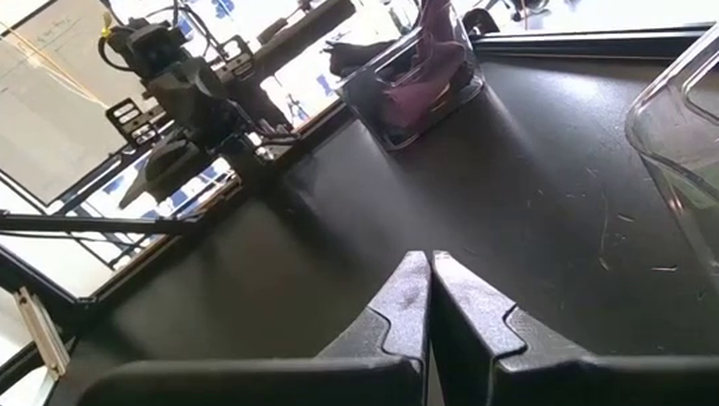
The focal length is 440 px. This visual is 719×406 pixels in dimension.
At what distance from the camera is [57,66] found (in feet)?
9.52

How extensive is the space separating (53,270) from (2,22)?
3.08m

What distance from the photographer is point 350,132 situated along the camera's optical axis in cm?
69.6

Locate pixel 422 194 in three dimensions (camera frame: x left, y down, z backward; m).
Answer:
(-0.060, -0.008, -0.414)

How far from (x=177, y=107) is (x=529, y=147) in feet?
1.26

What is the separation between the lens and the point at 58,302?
70.1 centimetres

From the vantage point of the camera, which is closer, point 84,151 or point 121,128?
point 121,128

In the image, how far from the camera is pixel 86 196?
10.454 feet

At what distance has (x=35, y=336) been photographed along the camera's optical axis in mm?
656

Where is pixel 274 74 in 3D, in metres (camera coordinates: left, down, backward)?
(0.214, -0.324, -1.120)

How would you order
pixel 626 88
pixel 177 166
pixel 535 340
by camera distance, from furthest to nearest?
pixel 177 166 > pixel 626 88 > pixel 535 340

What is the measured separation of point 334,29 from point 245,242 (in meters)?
0.73

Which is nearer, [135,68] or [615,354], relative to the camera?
[615,354]

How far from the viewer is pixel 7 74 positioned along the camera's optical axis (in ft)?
9.27

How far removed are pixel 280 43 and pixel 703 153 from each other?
1.04 meters

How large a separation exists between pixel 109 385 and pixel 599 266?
0.26 metres

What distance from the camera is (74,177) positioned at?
3.10m

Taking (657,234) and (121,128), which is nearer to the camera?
(657,234)

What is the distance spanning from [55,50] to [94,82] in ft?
0.89

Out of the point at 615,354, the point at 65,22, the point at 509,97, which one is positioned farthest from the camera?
the point at 65,22

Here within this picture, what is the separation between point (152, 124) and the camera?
536 millimetres

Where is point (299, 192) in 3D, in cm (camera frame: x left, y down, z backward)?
(8.2, -1.6, -62.4)

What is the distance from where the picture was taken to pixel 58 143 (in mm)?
3013
